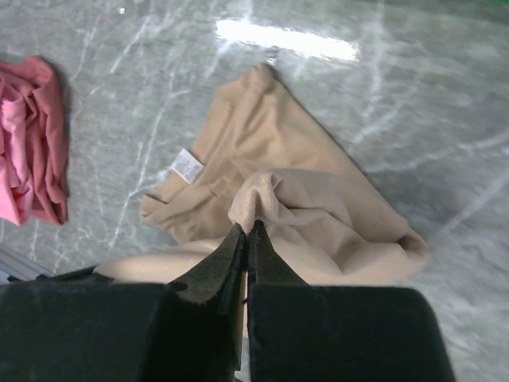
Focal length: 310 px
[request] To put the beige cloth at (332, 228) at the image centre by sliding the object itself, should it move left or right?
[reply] left
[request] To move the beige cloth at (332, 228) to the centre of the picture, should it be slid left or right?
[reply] left
